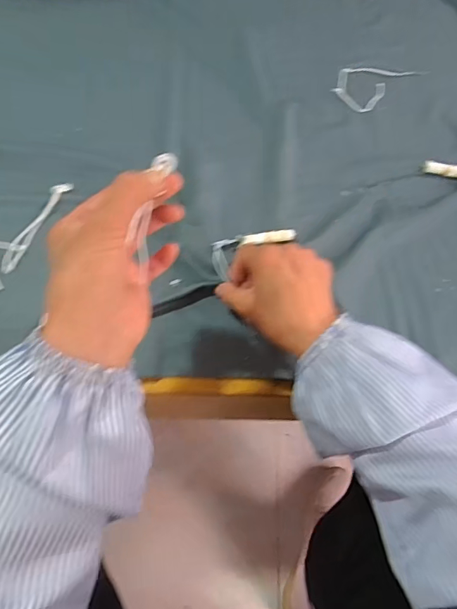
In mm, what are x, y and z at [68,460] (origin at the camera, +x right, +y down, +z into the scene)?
(-85, 83, 237)

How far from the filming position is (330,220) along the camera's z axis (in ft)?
1.740

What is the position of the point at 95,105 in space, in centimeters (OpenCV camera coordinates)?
(-18.0, -27.0, 60.3)

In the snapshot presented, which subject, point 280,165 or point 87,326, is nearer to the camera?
point 87,326

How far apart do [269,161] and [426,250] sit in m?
0.221

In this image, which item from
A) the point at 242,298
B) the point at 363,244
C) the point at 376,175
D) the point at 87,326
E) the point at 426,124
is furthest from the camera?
the point at 426,124

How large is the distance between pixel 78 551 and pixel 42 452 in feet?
0.208

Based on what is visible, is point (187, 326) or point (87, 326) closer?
point (87, 326)

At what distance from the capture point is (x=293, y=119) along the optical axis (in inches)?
23.88

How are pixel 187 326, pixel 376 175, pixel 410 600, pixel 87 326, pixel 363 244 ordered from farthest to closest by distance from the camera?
1. pixel 376 175
2. pixel 363 244
3. pixel 187 326
4. pixel 410 600
5. pixel 87 326

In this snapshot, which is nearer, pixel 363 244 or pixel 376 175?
pixel 363 244

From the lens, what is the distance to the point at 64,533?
242 mm

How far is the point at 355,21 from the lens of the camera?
2.521ft

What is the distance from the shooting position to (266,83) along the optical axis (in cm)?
63.3

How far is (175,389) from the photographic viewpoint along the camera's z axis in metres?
0.433

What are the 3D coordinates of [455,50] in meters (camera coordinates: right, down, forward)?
(0.376, -0.420, 0.736)

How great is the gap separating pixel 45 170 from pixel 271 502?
68.9 cm

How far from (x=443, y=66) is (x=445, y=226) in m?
0.348

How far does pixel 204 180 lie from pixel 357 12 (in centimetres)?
50.3

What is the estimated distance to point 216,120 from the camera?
0.596m

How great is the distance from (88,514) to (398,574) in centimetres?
22.6

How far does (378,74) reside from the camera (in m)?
0.690

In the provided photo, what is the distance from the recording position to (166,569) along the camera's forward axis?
2.588 ft
